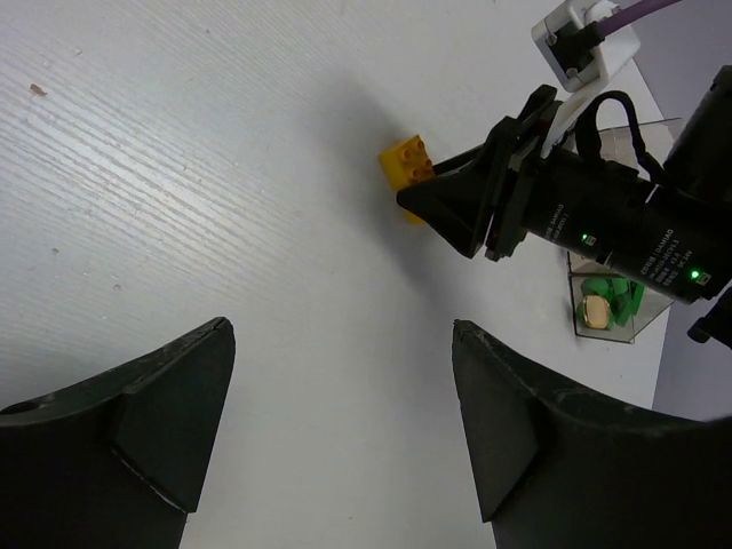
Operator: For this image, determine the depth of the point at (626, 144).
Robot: About 58.6 centimetres.
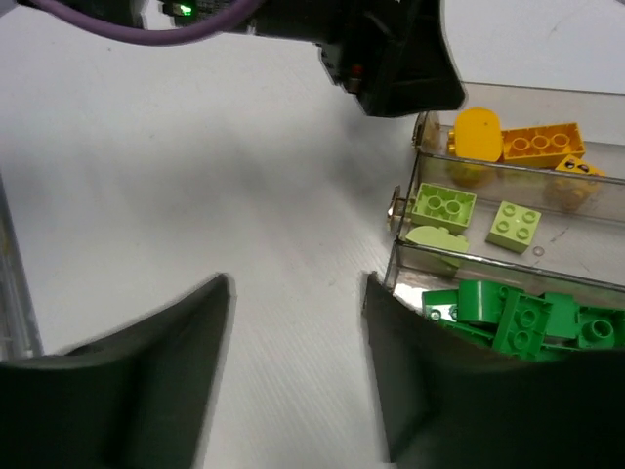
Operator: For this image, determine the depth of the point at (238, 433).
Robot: About 32.1 centimetres.
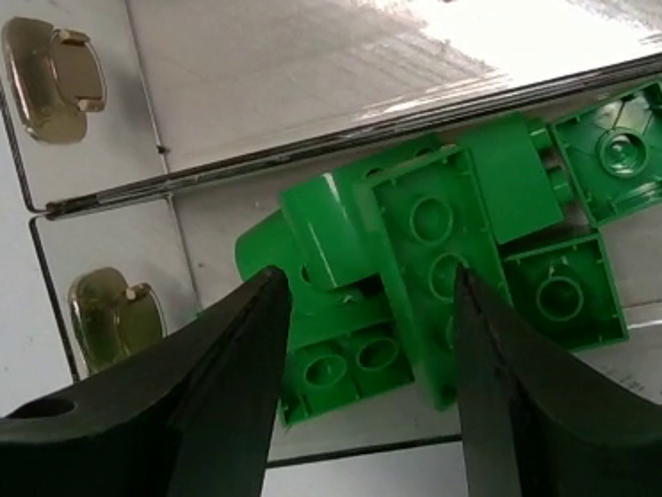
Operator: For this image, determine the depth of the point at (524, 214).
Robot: About 18.1 centimetres.
